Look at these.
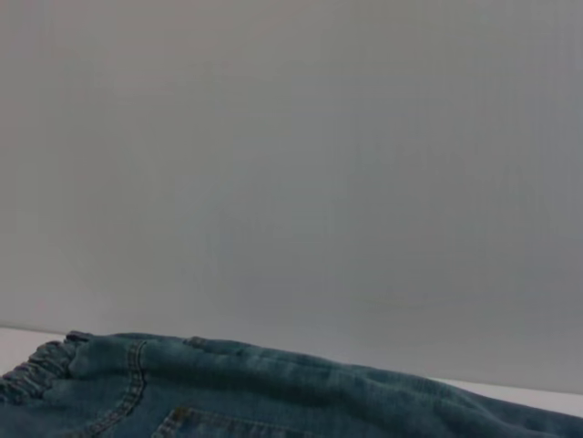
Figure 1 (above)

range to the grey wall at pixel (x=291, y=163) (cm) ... 38.3
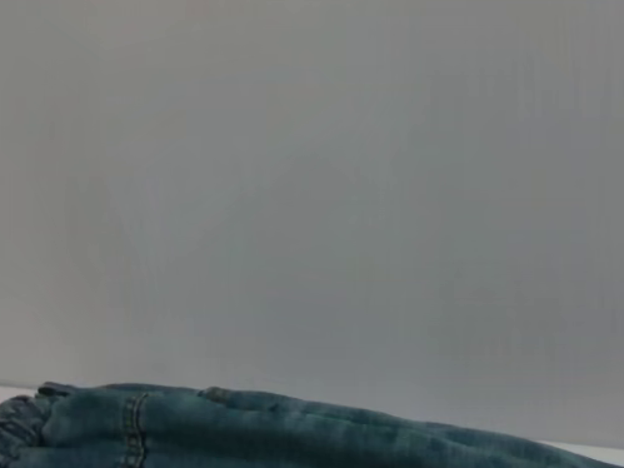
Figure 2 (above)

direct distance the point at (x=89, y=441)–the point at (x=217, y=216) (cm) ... 13.3
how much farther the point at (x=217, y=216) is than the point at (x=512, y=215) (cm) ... 6.6
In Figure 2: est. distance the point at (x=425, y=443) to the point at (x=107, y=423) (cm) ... 16.0
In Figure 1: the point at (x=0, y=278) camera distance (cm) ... 51.9
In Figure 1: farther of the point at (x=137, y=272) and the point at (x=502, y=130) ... point at (x=137, y=272)
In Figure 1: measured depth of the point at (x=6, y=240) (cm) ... 50.0
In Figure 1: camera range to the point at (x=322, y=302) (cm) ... 41.1
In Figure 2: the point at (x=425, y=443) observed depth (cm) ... 33.8
